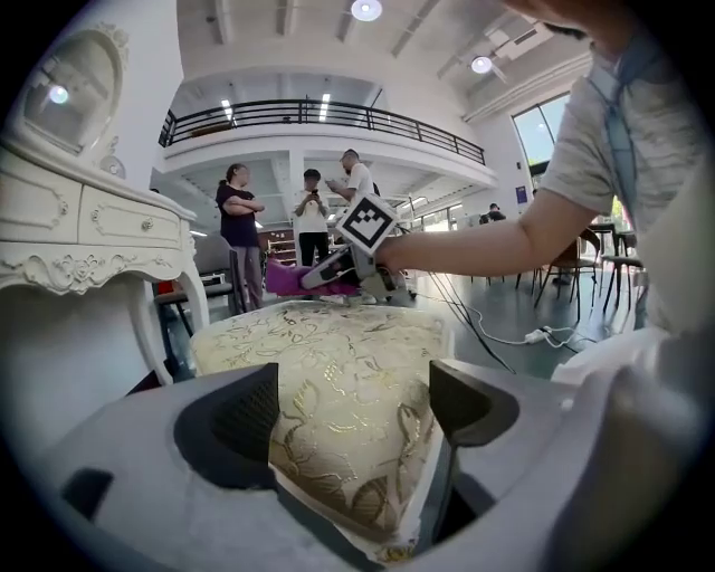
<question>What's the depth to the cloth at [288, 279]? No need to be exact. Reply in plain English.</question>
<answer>In camera coordinates, the cloth at [288, 279] has a depth of 0.29 m.</answer>
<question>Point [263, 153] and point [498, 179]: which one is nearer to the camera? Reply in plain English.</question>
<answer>Of the two, point [263, 153] and point [498, 179], the one nearest the camera is point [263, 153].</answer>
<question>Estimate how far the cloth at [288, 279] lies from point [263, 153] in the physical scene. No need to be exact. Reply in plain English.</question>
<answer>Between point [263, 153] and the cloth at [288, 279], the distance is 3.15 m.</answer>
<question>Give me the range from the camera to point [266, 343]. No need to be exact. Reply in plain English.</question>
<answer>Point [266, 343] sits 0.16 m from the camera.</answer>
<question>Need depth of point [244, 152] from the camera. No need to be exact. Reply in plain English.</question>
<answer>The depth of point [244, 152] is 2.01 m.</answer>
